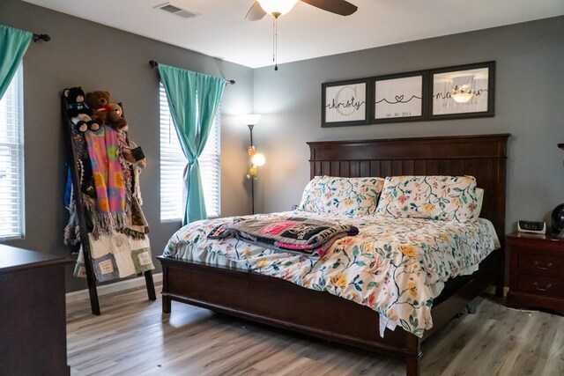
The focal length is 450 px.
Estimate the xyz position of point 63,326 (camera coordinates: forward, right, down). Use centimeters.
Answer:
(170, -83, 52)

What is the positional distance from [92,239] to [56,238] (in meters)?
0.34

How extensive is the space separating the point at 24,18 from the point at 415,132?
11.9 feet

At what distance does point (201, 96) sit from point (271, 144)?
1127 mm

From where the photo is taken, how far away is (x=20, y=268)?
156cm

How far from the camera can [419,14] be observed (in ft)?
12.3

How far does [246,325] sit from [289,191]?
7.83 ft

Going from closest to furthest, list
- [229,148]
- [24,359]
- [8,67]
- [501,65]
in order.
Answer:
[24,359], [8,67], [501,65], [229,148]

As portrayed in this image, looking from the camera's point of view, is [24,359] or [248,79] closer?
[24,359]

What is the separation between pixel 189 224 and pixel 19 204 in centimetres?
136

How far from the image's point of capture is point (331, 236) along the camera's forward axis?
2746 millimetres

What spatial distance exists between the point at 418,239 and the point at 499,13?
2277mm

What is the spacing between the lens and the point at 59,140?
3.75 meters

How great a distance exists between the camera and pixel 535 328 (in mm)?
3271

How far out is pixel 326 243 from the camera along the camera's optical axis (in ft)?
8.88

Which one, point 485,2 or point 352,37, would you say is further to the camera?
point 352,37

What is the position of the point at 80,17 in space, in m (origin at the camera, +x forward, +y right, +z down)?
(3.85, -1.73, -1.47)

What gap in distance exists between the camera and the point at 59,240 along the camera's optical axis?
3766mm

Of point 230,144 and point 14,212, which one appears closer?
point 14,212

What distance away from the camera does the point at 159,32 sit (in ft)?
13.9

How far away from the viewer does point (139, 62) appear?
4367 millimetres

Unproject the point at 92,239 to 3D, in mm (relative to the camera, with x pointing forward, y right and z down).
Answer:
(3670, -1558, 427)

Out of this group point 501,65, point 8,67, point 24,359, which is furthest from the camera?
point 501,65
